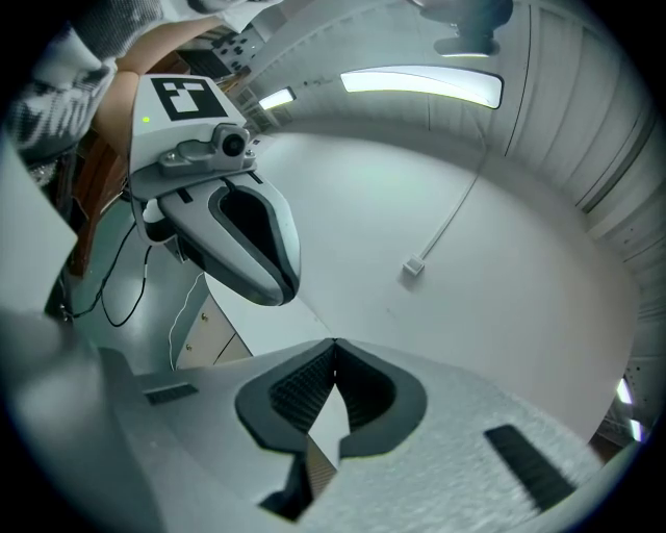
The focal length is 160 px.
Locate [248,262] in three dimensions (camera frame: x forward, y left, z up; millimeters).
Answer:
(87, 50, 1)

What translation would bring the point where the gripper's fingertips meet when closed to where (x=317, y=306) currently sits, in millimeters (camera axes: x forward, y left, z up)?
(867, 89, -214)

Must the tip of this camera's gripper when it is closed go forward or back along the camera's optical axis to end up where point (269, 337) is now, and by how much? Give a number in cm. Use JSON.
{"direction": "forward", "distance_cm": 37.6}

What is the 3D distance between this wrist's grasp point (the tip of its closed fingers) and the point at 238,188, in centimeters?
13.4

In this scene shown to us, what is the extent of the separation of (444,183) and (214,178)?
4.144 feet

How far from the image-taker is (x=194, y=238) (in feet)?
0.24

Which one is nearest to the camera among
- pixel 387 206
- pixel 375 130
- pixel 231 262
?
pixel 231 262

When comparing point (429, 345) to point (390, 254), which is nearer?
point (429, 345)

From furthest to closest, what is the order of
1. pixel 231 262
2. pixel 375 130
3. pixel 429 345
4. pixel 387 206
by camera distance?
pixel 375 130, pixel 387 206, pixel 429 345, pixel 231 262

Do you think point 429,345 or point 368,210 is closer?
point 429,345

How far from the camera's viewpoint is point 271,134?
2635mm

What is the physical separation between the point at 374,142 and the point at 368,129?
311 millimetres

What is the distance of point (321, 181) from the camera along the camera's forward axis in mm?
1387

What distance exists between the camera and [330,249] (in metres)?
1.08

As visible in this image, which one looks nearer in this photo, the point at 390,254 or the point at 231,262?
the point at 231,262

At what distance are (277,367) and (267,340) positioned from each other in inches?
18.91

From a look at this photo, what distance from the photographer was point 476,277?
0.66m

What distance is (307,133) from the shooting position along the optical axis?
1.95m

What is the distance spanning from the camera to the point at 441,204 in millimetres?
853

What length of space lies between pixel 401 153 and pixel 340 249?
3.283ft

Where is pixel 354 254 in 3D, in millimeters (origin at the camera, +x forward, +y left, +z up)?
(994, -135, 63)

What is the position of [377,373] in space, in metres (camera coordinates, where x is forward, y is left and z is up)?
(0.071, -0.023, -0.057)

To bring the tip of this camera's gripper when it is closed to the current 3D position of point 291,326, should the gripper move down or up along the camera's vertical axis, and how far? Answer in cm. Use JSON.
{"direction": "down", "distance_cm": 21.8}

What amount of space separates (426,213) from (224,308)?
1126mm

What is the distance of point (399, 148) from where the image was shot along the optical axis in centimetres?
115.0

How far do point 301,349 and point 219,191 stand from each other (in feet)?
0.42

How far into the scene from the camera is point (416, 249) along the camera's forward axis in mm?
840
